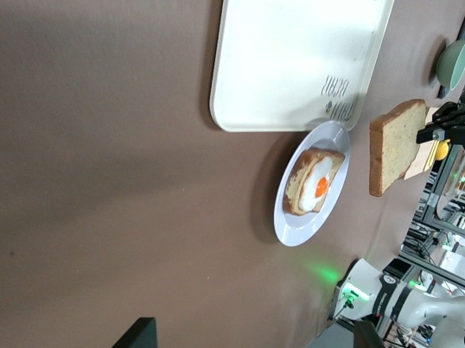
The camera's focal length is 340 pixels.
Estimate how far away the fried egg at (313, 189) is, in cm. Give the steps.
Real size: about 9.1 cm
Edge pixels: (303, 210), (329, 158)
Apparent size = sqrt((329 - 303)^2 + (210 - 158)^2) = 58 px
Depth = focal length * real size / apparent size = 340 * 9.1 / 58 = 53.3 cm
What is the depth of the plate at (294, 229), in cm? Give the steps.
Real size: about 21.6 cm
Edge pixels: (286, 245), (337, 121)
Apparent size = sqrt((337 - 286)^2 + (245 - 121)^2) = 134 px
Depth = focal length * real size / apparent size = 340 * 21.6 / 134 = 54.8 cm
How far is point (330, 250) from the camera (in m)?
0.839
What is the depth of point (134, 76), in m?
0.280
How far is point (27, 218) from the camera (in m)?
0.256
